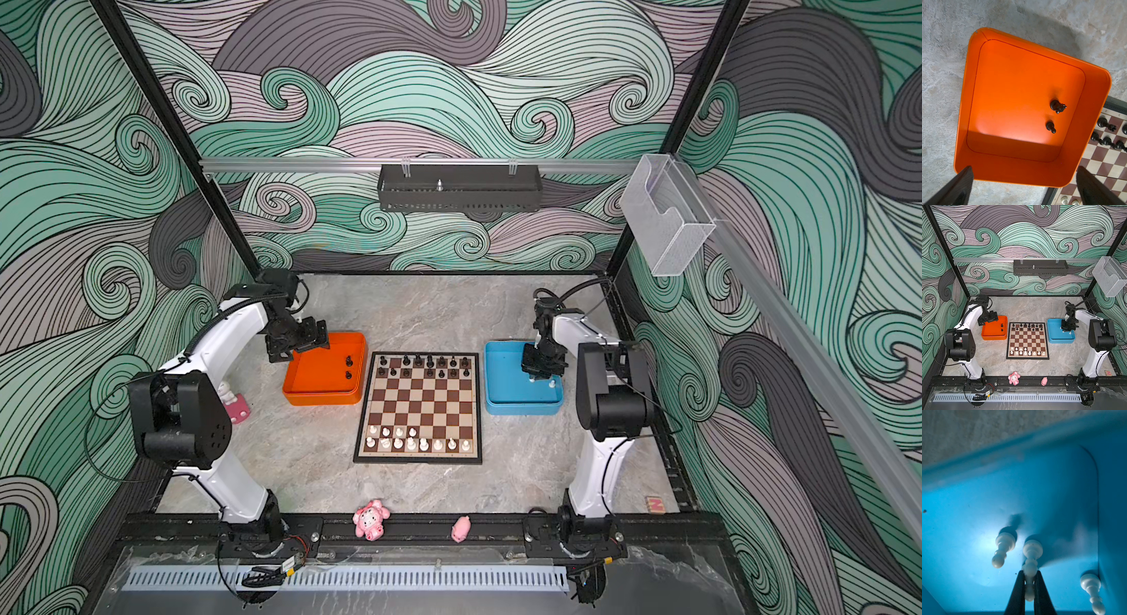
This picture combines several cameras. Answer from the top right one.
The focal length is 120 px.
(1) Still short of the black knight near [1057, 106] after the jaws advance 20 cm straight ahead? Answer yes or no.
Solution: no
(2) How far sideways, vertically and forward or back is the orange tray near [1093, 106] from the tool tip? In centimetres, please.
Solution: 10.7 cm to the right, 0.8 cm up, 9.4 cm forward
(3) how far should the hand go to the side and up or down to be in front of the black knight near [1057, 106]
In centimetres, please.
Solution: 5.7 cm to the right, 0.1 cm up
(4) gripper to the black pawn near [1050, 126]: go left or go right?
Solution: right
